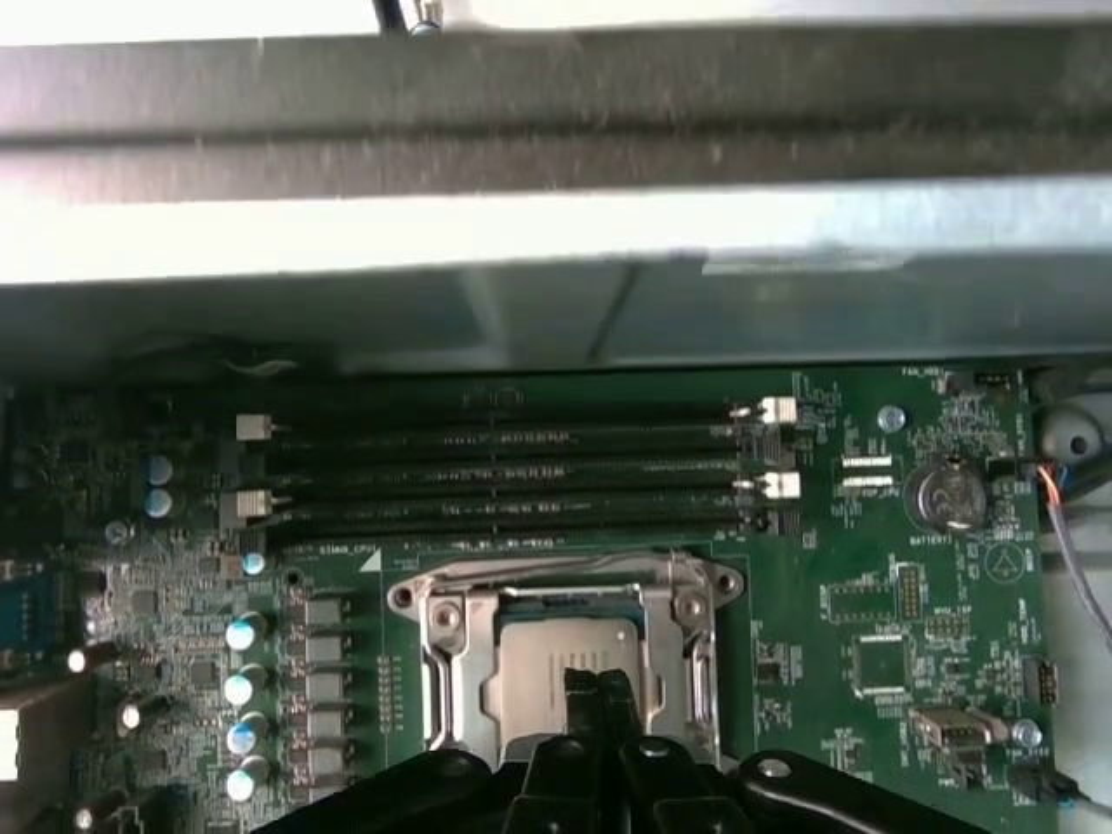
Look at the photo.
Q: Is the coin battery at (x=951, y=501) more than 1.1 cm wide, edge to edge? Write 1 for yes and 0 for no.
A: 1
Q: The cpu cover at (x=456, y=675) to the coin battery at (x=951, y=501), how far? Roughly is fine. Answer in a sentence.
A: Taking depth into account, the cpu cover at (x=456, y=675) and the coin battery at (x=951, y=501) are 15 cm apart.
